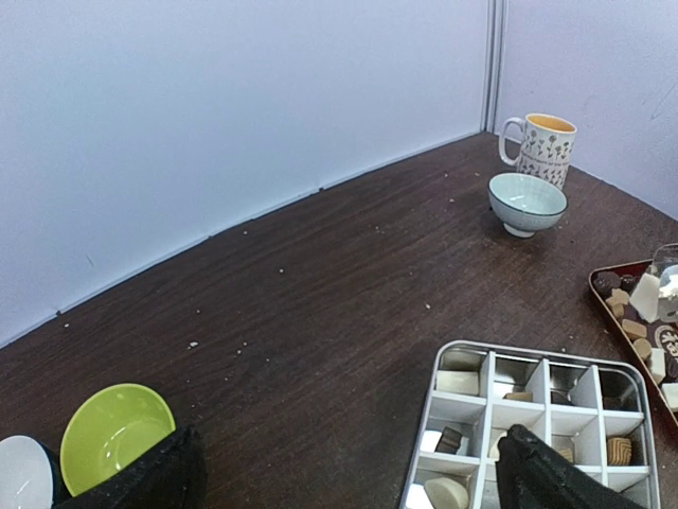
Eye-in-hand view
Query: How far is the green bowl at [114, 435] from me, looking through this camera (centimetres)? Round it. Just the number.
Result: 25
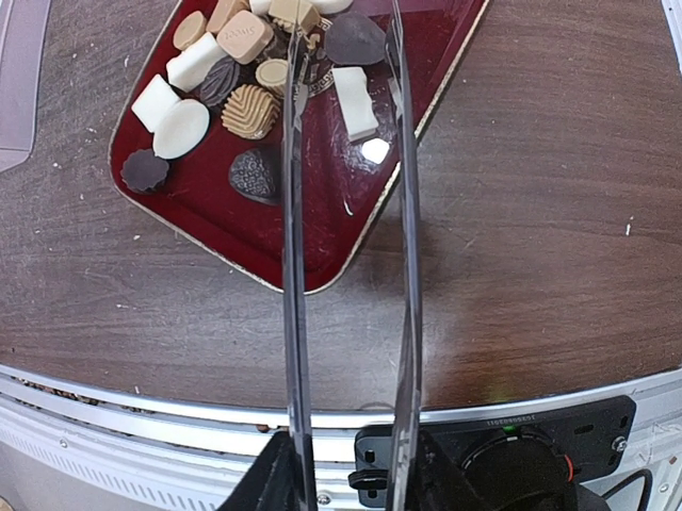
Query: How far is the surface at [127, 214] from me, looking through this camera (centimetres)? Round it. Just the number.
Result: 21
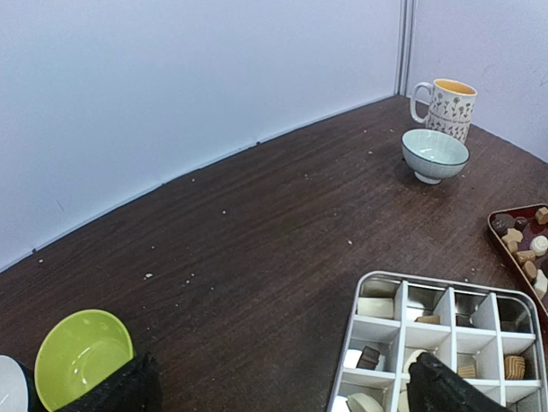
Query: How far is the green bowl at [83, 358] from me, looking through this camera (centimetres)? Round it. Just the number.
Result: 24
